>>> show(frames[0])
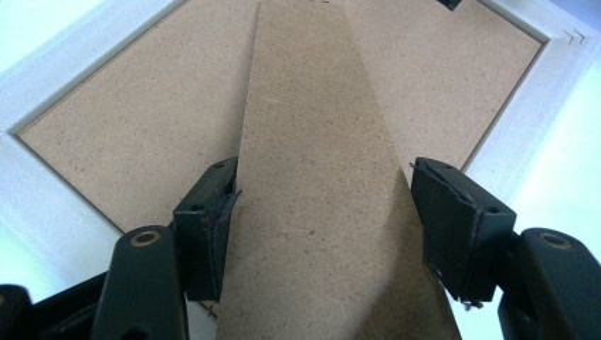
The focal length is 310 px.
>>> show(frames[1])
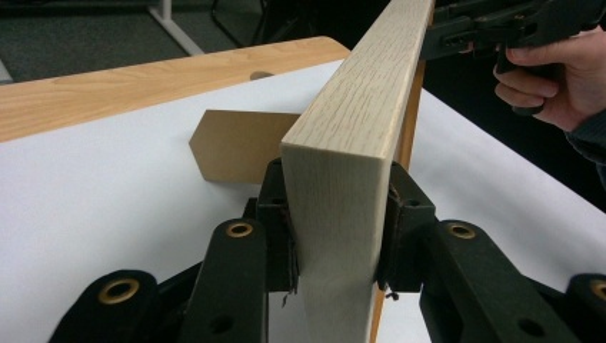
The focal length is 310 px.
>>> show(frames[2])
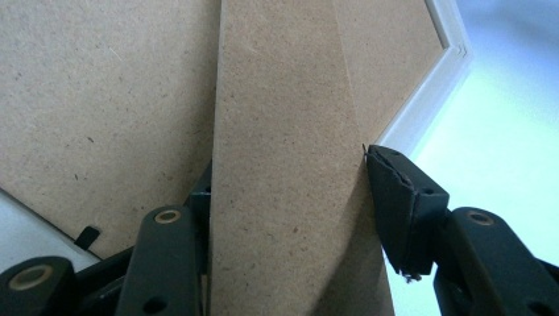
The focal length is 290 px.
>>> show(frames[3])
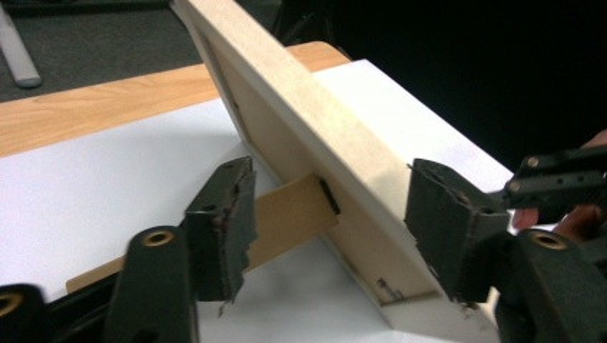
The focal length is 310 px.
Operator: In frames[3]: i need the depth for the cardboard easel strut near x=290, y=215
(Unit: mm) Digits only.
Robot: 185
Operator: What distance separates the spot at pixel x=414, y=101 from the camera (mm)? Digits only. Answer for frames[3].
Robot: 530
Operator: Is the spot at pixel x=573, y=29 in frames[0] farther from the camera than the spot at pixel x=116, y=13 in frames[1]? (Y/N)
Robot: N
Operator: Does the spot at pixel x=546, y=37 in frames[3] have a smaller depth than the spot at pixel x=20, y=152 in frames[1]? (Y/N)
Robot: N
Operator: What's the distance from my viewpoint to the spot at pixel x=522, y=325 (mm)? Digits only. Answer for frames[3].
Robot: 64
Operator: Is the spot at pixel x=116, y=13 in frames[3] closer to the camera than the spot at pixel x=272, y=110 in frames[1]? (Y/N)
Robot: N
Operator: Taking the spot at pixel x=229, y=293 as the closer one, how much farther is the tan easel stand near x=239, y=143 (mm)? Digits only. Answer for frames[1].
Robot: 206
